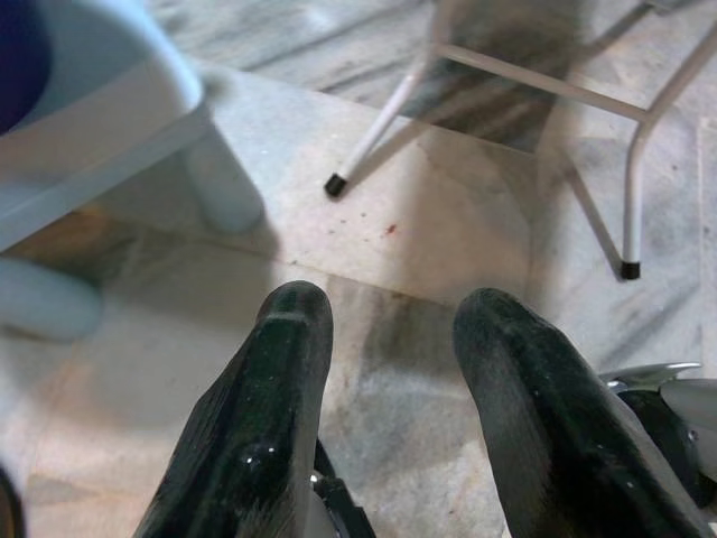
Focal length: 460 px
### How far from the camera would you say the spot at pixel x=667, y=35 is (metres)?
0.882 m

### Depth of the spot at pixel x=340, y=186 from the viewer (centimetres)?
69.0 cm

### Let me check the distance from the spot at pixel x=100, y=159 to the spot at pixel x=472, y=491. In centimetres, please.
61.1 cm

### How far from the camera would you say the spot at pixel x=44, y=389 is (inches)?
23.3 in

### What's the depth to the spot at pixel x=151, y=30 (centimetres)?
40.2 cm

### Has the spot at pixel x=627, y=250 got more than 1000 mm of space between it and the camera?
no

